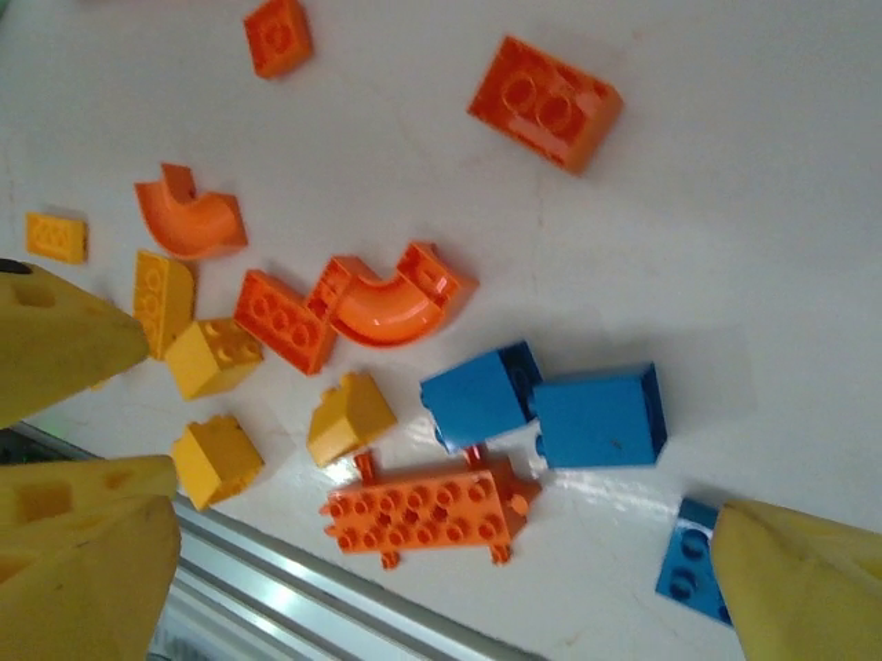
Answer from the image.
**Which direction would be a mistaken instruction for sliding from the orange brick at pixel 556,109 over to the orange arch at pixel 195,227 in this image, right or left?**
Right.

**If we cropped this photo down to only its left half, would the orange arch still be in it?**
Yes.

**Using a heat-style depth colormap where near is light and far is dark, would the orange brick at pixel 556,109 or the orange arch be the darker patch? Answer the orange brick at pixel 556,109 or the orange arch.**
The orange arch.

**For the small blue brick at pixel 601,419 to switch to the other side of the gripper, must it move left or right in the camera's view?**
Left.

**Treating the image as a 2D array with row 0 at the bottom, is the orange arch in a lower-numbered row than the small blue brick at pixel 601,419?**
No.

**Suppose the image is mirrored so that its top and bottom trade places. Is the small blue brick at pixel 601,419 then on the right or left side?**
Right.

